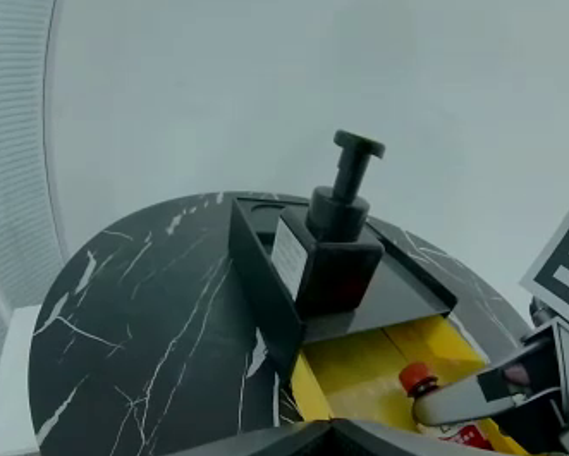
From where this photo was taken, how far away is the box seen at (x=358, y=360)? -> 0.233 meters
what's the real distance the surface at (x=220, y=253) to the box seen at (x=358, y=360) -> 0.252 meters
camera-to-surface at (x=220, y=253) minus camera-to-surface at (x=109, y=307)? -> 0.135 meters
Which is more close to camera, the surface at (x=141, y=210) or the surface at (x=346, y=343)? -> The surface at (x=346, y=343)
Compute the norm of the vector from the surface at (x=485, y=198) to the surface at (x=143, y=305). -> 0.862 meters
